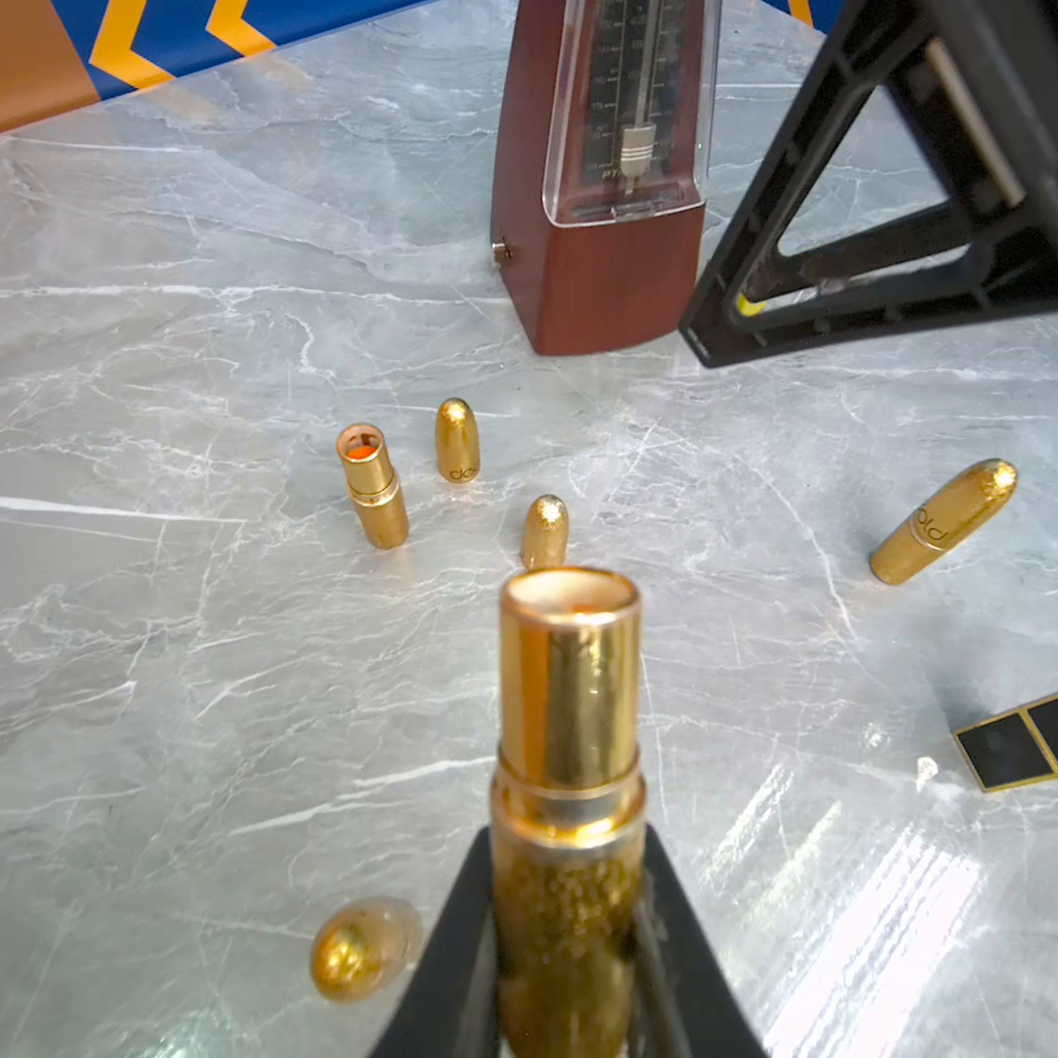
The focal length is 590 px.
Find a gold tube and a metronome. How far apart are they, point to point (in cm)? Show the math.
Gold tube: pixel (542, 920), depth ≈ 6.4 cm
Metronome: pixel (600, 167), depth ≈ 25.8 cm
Difference in the image plane ≈ 18.4 cm
Depth difference = 25.8 − 6.4 = 19.4 cm
Total distance = √(difference in the image plane² + depth difference²) = √(18.4² + 19.4²) = 26.7 cm
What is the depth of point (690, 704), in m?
0.23
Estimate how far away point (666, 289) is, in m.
0.31
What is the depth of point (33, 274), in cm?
31.1
